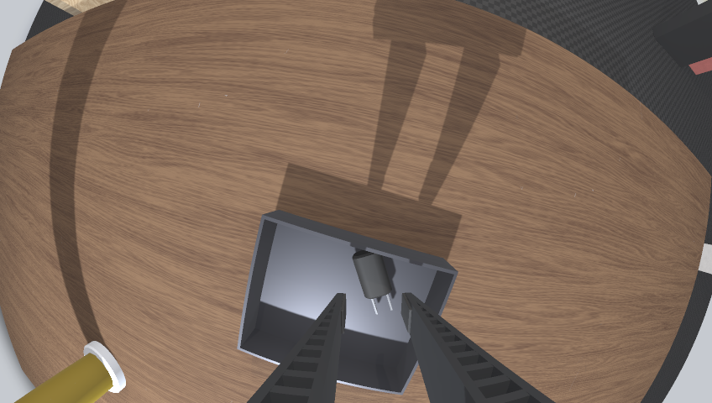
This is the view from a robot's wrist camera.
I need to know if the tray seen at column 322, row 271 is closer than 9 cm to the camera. nope
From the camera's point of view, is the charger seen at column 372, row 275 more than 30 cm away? nope
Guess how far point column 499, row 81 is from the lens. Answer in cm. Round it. 21 cm
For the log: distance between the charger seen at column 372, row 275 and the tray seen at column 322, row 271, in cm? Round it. 4 cm
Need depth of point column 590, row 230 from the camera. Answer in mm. 217 mm
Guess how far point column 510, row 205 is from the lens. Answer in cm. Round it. 22 cm
